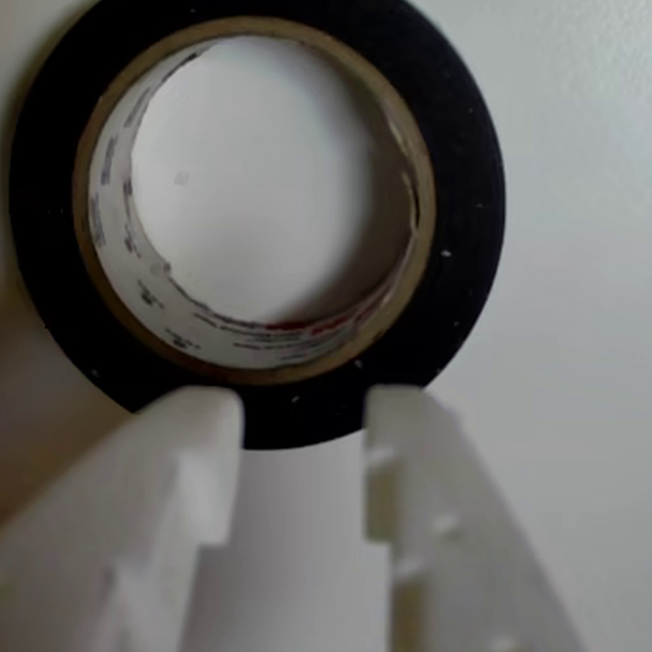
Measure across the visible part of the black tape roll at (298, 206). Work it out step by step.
Real size ≈ 12.7 cm
Endpoints: (20, 118), (494, 269)
Apparent size = √((494 - 20)² + (269 - 118)²) = 497 px
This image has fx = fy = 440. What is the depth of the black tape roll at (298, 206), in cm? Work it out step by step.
Distance from the camera = focal length · real size / apparent size = 440 · 12.7 / 497 = 11.2 cm
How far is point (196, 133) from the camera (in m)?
0.119
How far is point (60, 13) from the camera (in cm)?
11.3
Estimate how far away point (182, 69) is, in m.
0.115
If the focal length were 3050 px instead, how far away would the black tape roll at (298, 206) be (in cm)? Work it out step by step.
Distance from the camera = focal length · real size / apparent size = 3050 · 12.7 / 497 = 77.9 cm
